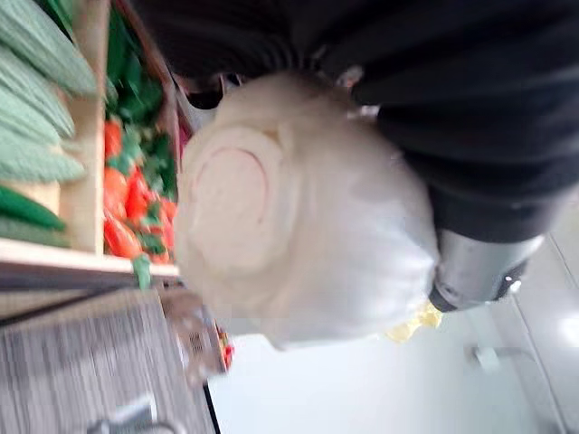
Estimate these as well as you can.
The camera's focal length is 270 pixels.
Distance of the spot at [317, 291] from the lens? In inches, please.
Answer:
3.1 inches, roughly.
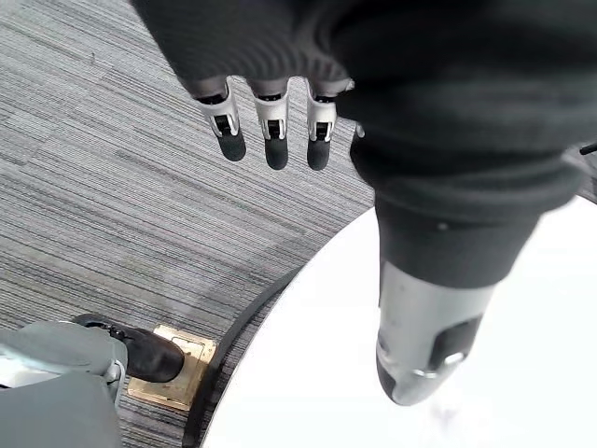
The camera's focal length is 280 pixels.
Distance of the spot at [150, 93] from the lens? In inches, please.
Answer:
25.1 inches, roughly.
